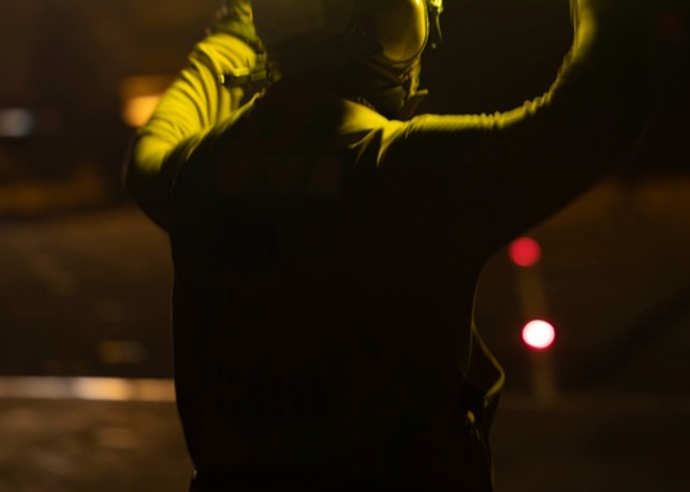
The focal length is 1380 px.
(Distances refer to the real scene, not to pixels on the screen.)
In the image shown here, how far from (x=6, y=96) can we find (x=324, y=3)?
77.7 feet

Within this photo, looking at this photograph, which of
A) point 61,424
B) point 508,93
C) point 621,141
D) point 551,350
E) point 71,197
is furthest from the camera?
point 71,197

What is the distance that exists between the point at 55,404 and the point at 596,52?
6515mm

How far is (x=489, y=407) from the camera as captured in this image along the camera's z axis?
6.67ft

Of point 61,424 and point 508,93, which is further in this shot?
point 61,424

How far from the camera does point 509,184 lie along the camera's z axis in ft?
5.89

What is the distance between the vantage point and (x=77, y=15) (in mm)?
22869

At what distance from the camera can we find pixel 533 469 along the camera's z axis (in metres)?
6.32

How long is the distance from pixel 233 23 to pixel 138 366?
267 inches

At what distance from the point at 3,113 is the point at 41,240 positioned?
20.4 feet

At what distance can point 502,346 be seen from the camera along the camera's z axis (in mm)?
9307

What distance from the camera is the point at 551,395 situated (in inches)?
304

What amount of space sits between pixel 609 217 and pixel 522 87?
11.4 m

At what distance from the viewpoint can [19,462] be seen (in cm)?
667

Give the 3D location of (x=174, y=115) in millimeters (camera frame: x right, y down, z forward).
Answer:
(-283, -218, 2313)

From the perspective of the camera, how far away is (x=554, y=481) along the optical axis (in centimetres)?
613

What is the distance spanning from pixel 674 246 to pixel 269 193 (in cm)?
1277

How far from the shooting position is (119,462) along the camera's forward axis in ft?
21.8

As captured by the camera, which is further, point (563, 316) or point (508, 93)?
point (563, 316)

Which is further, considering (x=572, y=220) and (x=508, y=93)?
(x=572, y=220)

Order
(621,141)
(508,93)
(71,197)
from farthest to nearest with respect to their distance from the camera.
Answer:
(71,197) → (508,93) → (621,141)

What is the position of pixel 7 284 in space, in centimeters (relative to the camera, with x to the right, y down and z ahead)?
(-297, 33, 1255)

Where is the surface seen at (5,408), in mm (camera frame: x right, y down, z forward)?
(-1847, 880, 7797)
